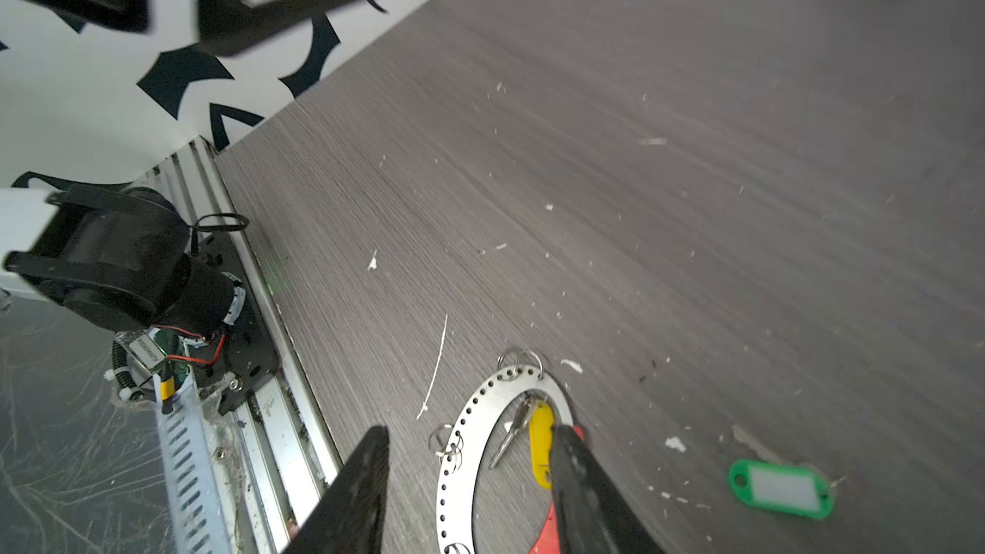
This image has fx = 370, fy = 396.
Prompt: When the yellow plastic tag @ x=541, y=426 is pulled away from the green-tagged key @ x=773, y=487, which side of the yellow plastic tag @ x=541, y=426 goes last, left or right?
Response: right

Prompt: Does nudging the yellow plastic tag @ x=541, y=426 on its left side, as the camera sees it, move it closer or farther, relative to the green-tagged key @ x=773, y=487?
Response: closer

